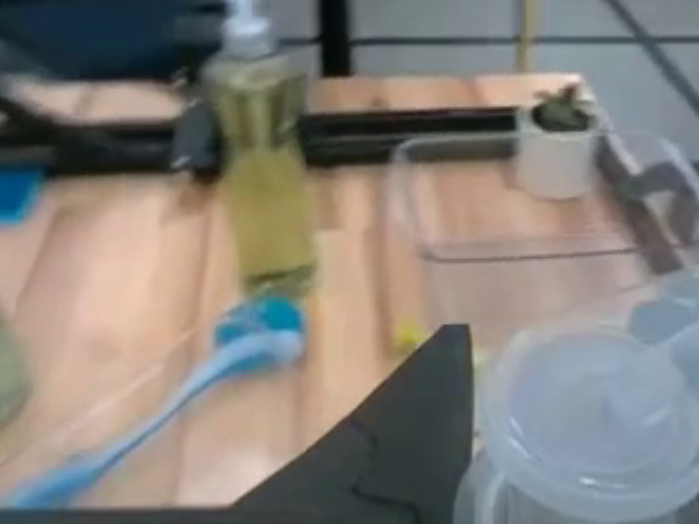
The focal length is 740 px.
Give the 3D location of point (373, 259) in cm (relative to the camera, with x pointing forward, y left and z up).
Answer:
(64.9, -2.3, 0.2)

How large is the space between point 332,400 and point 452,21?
9.093ft

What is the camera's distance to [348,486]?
0.062 m

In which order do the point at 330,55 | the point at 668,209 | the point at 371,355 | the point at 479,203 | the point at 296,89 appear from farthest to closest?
the point at 330,55 → the point at 479,203 → the point at 668,209 → the point at 371,355 → the point at 296,89

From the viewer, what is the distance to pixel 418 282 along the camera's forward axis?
0.624 m

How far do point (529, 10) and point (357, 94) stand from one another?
55.0 centimetres

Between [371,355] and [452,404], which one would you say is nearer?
[452,404]

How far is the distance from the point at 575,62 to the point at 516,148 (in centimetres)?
222.7

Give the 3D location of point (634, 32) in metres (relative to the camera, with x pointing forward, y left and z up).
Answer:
(2.966, -1.219, 0.987)

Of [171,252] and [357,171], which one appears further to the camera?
[357,171]

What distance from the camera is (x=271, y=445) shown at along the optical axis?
515mm

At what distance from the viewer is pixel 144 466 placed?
509 millimetres

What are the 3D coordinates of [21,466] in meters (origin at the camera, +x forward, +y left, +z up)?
(0.515, 0.204, -0.129)

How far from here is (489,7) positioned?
314.1cm

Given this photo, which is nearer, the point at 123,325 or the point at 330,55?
the point at 123,325

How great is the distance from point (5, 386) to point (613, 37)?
9.631 ft

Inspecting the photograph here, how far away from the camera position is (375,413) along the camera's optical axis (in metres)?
0.077

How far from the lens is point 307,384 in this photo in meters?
0.551

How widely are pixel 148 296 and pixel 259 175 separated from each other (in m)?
0.149

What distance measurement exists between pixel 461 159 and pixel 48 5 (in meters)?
1.353

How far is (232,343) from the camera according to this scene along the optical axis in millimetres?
549

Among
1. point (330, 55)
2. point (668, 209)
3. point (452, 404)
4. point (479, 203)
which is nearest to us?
point (452, 404)

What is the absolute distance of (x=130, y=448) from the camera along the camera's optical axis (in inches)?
19.87
